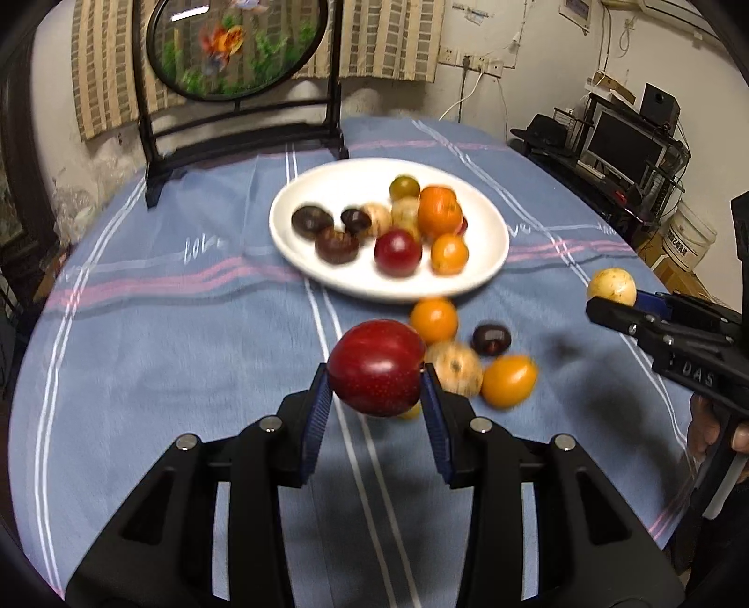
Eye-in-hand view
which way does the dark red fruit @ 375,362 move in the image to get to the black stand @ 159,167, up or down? up
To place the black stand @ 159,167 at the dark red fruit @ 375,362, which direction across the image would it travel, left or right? right
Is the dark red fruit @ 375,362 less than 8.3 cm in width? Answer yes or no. yes
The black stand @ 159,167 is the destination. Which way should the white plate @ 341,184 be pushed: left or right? left
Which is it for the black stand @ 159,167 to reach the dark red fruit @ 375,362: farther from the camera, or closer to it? closer
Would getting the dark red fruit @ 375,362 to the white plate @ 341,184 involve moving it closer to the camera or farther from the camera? farther
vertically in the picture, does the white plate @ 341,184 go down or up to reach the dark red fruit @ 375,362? down
